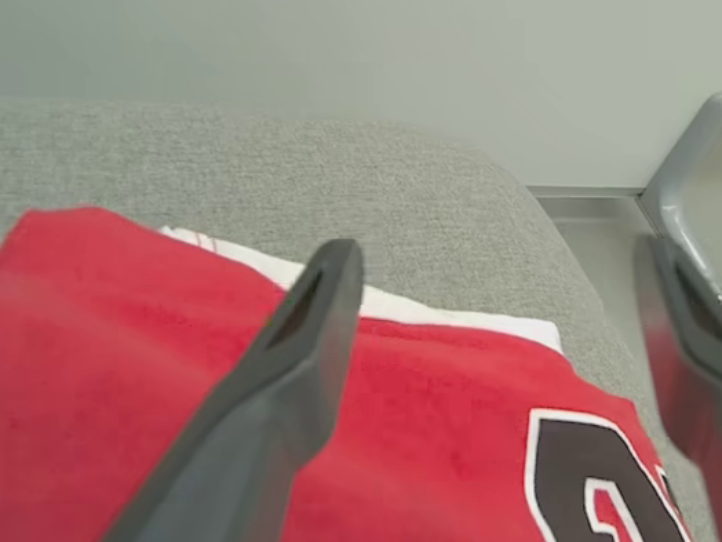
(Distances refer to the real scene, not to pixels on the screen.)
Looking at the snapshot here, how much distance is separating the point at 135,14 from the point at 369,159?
0.319m

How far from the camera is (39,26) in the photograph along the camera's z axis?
21.28 inches

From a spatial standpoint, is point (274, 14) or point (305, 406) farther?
point (274, 14)

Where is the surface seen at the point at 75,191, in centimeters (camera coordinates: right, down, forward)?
(-10.3, -3.0, 26.3)

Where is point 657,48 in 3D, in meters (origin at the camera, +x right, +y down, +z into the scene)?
(0.318, -0.238, 0.675)

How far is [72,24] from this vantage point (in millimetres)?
544

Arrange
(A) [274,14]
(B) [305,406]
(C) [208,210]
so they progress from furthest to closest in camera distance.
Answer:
(A) [274,14]
(C) [208,210]
(B) [305,406]

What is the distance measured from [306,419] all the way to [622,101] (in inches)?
29.19

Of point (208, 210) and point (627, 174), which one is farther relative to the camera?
point (627, 174)

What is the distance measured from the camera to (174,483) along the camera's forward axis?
0.071 meters

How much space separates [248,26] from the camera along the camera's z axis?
0.572 m

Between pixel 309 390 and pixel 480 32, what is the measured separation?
59.5cm

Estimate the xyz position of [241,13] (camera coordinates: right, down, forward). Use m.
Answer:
(-0.097, -0.212, 0.560)

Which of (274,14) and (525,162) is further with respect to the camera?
(525,162)

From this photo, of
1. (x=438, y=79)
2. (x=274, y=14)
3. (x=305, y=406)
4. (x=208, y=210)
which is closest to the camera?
(x=305, y=406)

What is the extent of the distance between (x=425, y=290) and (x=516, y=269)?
53 millimetres

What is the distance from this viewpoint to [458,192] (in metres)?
0.330

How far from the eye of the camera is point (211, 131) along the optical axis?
0.308 m

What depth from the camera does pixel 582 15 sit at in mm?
621

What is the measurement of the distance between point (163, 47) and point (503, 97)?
1.092ft

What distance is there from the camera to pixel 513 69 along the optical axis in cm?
66.3

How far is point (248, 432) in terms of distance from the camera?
0.252ft

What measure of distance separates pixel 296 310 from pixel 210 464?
1.00 inches
